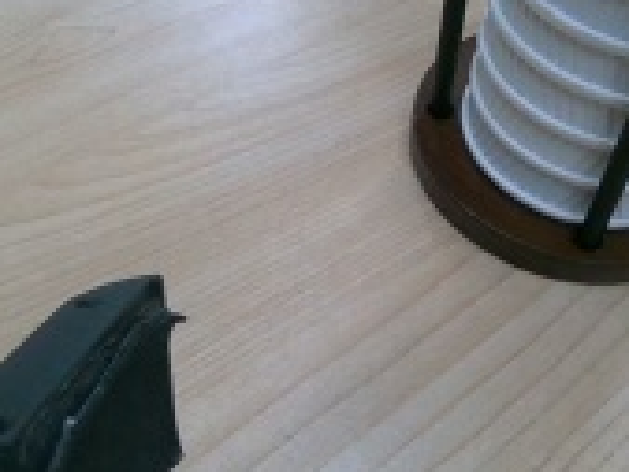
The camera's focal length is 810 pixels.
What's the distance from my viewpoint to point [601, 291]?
8.9 inches
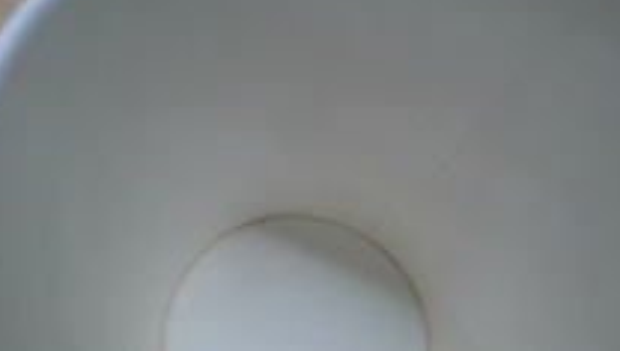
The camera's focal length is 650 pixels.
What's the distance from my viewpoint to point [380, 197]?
4.7 inches
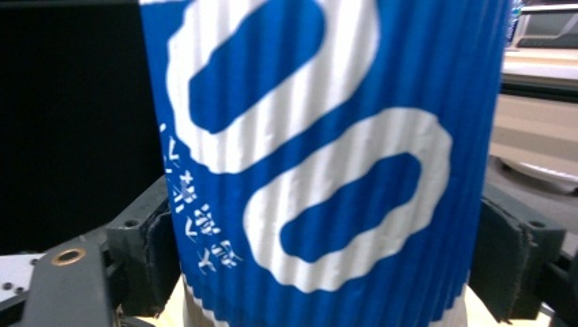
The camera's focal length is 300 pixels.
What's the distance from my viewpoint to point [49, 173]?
38.5 inches
